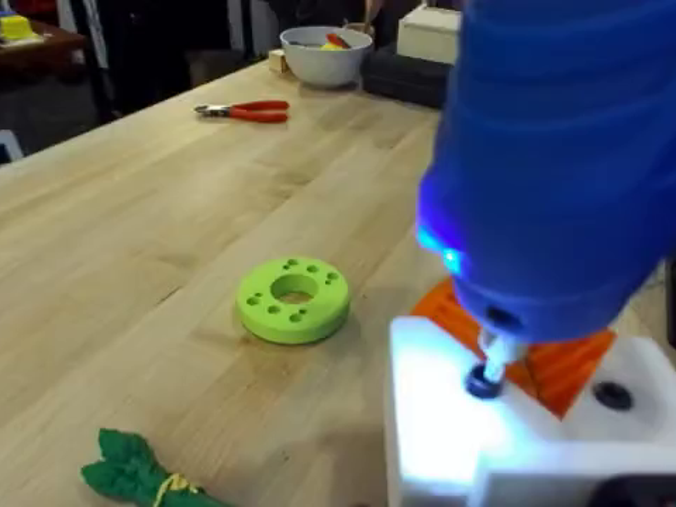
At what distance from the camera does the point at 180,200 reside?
0.558m

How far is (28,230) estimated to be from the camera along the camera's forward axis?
0.507 metres

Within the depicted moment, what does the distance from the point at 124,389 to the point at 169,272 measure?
12.8 cm

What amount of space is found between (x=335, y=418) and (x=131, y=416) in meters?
0.132

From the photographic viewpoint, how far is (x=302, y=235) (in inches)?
20.08

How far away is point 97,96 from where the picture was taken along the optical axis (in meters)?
2.744

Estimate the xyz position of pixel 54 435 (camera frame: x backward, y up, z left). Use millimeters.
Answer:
(-326, -113, 175)

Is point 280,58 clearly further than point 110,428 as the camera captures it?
Yes

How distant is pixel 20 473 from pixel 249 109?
57.1 cm

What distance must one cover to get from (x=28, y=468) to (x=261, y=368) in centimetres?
14.7

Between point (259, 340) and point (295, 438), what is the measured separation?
91mm

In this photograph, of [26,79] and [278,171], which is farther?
[26,79]

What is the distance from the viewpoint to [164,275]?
1.492 feet

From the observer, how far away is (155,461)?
30.3cm

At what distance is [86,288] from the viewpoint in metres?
0.441

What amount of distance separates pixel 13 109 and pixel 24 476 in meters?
3.443

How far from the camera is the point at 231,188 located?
0.584 meters

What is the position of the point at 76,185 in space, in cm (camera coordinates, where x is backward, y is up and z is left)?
(-58.1, 7.5, 28.6)

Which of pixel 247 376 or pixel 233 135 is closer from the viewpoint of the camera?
pixel 247 376

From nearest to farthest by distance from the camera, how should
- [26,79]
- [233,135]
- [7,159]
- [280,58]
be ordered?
[233,135]
[280,58]
[7,159]
[26,79]

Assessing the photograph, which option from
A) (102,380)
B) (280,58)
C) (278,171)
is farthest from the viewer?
(280,58)

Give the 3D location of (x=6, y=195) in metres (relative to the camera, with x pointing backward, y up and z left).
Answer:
(-0.560, 0.061, 0.348)

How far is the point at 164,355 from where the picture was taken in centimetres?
38.1
